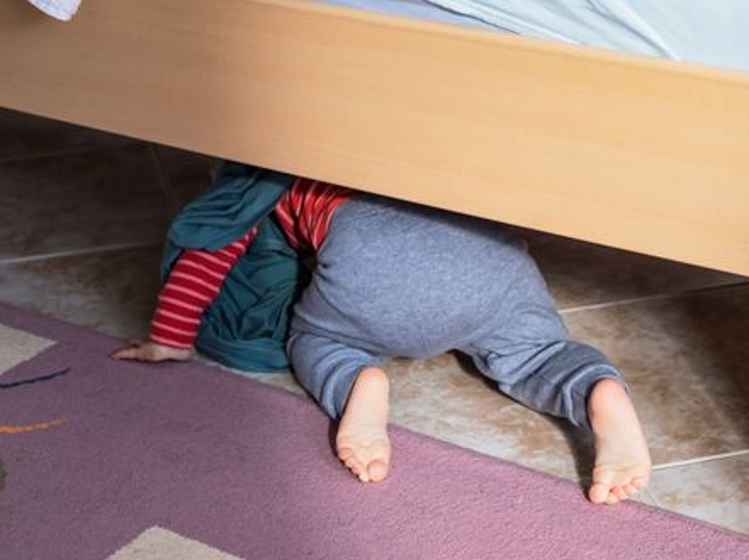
> Give me the width of the gray sweatpants at [435, 308], please. Report lengths in m. Leave out the unit.
0.26
> How far away does the gray sweatpants at [435, 308] sit from the point where this was shot? Report lengths in m. Leave out the unit.
2.44
